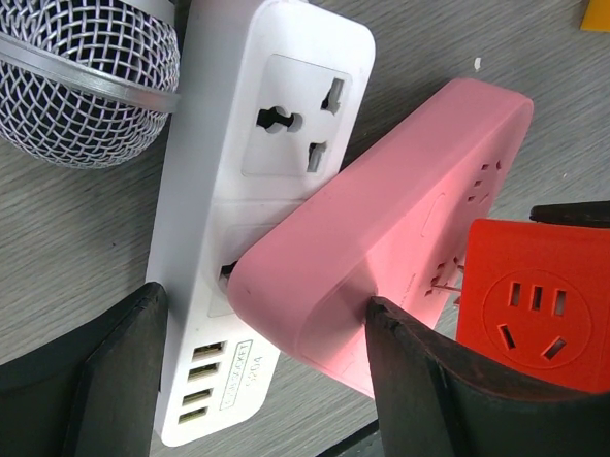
<question>Reading this photo right to left, which comes first, the pink socket block at x=371, y=241 or the red adapter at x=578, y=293?</question>
<answer>the red adapter</answer>
<question>If the goal is to get the red adapter farther from the photo's vertical midline, should I tap its left or right side?</question>
<answer>left</answer>
<question>For a loop over y counting up from 0 in top-left-origin pixel coordinates, which is reached first, the pink socket block at x=371, y=241 or the white power strip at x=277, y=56?</question>
<answer>the white power strip</answer>
<question>If the photo is rotated 90 degrees clockwise, which ends up farther right: the red adapter or the white power strip?</question>
<answer>the white power strip</answer>
<question>If I'm facing the camera, should I look to my left or right of the white power strip to find the pink socket block at x=371, y=241?</question>
<answer>left</answer>
